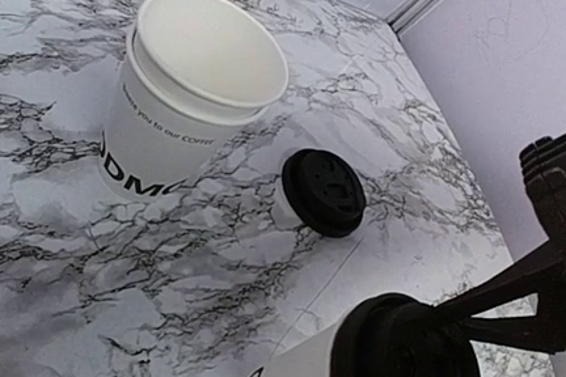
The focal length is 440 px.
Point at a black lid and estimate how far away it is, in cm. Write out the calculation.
Pixel: (322, 187)
Opposite edges: (290, 157), (358, 226)
Apparent span = √((358 − 290)² + (226 − 157)²) = 97 px
Actual span ≈ 8.7 cm
Depth = focal length × actual span / apparent span = 440 × 8.7 / 97 = 39.5 cm
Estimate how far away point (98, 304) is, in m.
0.252
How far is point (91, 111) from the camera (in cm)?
30.6
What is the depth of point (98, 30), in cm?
34.3
